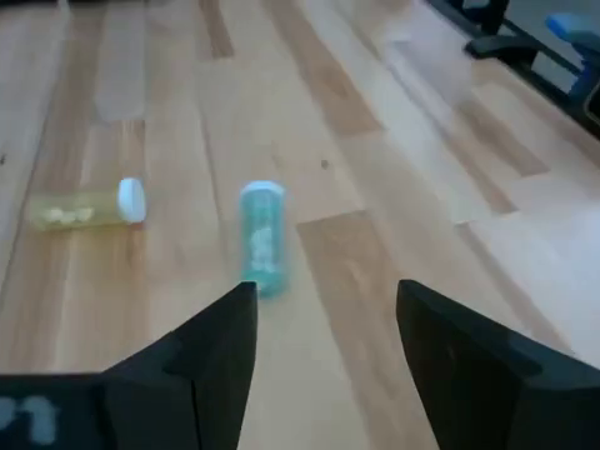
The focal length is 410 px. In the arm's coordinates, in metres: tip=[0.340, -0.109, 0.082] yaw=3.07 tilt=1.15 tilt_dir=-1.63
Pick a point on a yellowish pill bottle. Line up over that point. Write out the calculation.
Yellowish pill bottle: pixel (79, 210)
Where the gripper would land: (322, 421)
Offset right in the picture ≈ -0.142 m
Offset up in the picture ≈ 0.117 m
Picture right, in the arm's axes = (cos(yaw), sin(yaw)) = (cos(3.07), sin(3.07)) = (-0.997, 0.072)
Picture up, in the arm's axes = (-sin(yaw), cos(yaw)) = (-0.072, -0.997)
Move = offset right * picture right + offset up * picture up = -0.142 * (-0.997, 0.072) + 0.117 * (-0.072, -0.997) = (0.133, -0.127) m
Goal = tip + move = (0.340, -0.109) + (0.133, -0.127) = (0.473, -0.236) m
Length of the move = sqrt(0.133^2 + (-0.127)^2) = 0.184 m
Lined up already (within 0.02 m)? 0.184 >= 0.02, so no
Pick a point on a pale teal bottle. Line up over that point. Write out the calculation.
Pale teal bottle: pixel (261, 200)
Where the gripper would land: (322, 421)
Offset right in the picture ≈ -0.030 m
Offset up in the picture ≈ 0.109 m
Picture right, in the arm's axes = (cos(yaw), sin(yaw)) = (cos(3.07), sin(3.07)) = (-0.997, 0.072)
Picture up, in the arm's axes = (-sin(yaw), cos(yaw)) = (-0.072, -0.997)
Move = offset right * picture right + offset up * picture up = -0.030 * (-0.997, 0.072) + 0.109 * (-0.072, -0.997) = (0.022, -0.111) m
Goal = tip + move = (0.340, -0.109) + (0.022, -0.111) = (0.362, -0.220) m
Length of the move = sqrt(0.022^2 + (-0.111)^2) = 0.113 m
Lined up already (within 0.02 m)? 0.113 >= 0.02, so no
